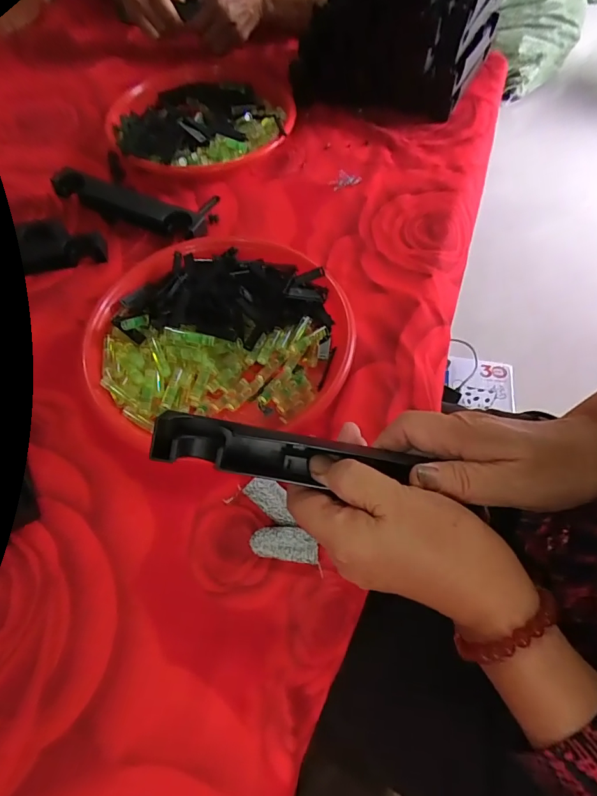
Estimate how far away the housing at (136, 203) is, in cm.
51.6
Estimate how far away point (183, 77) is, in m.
0.537
